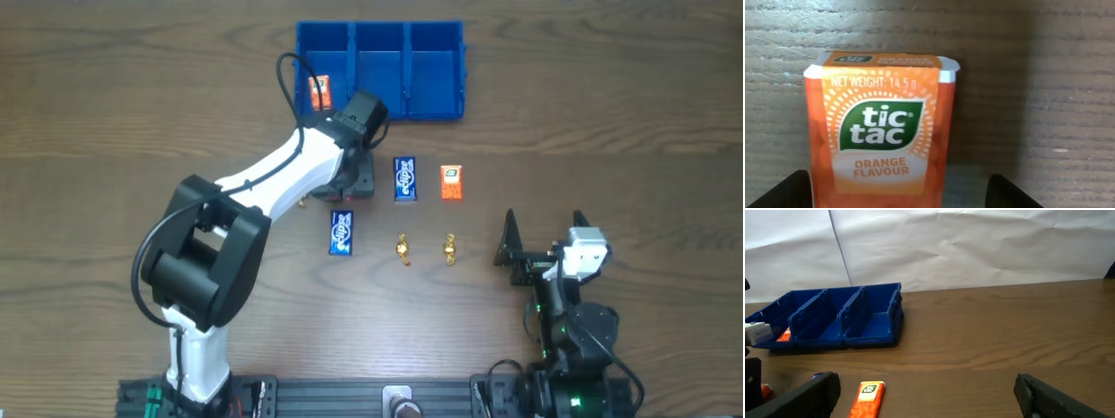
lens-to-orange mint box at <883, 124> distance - 79 mm
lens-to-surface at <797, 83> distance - 88 mm
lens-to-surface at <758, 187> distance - 99 mm
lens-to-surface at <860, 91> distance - 76 mm
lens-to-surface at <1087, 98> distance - 101 mm
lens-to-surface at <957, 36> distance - 89 mm
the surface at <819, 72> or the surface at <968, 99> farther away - the surface at <968, 99>
